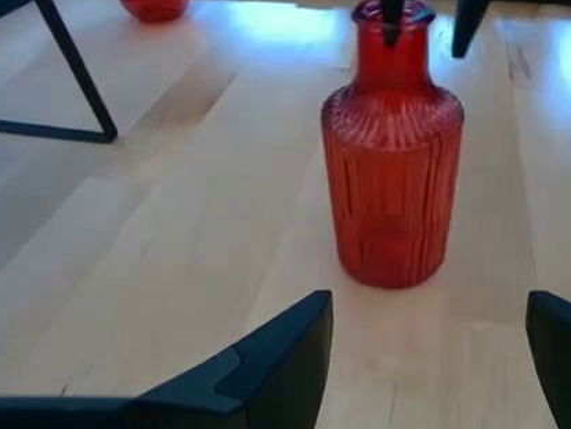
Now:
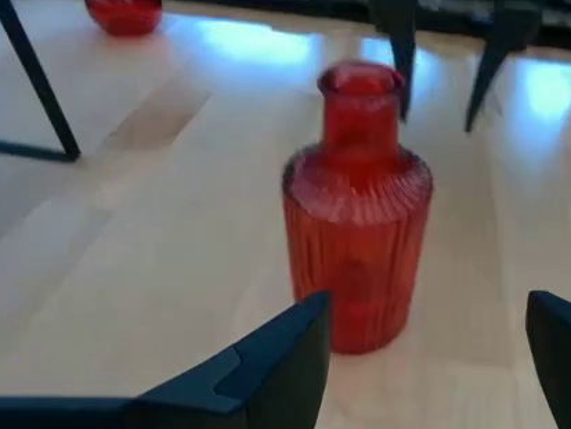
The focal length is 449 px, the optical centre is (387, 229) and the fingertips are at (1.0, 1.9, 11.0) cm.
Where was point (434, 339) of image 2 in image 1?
[464, 292]
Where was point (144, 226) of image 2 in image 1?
[179, 198]
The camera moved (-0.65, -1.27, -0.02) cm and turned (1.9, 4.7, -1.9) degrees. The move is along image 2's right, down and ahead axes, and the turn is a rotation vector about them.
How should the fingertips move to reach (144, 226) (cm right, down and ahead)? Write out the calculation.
In image 1: (179, 198)
Lens distortion: small
With the camera's turn undone = (179, 198) rotated by (-1.9, -4.7, 1.9) degrees = (134, 204)
Shift in y = 204 - 226 = -22 px
Pixels from centre = 204 - 229 = -25 px
Depth = (focal length * move down - pixels from centre * move ahead) / shift = (449 * (-1.27) - (-25) * (-0.02)) / (-22) = (-570.23 - 0.5) / (-22) = -570.73 / (-22) = 25.9 cm
Right of the camera = (x - centre x) * depth / focal length = (144 - 387) * 25.9 / 449 = -14.0 cm
Down from the camera = (y - centre y) * depth / focal length = (226 - 229) * 25.9 / 449 = -0.2 cm
Offset = (right, down, depth) - fingertips = (-14.0, -0.2, 25.9) - (1.0, 1.9, 11.0) = (-15.0, -2.1, 14.9) cm
Between the fingers? no
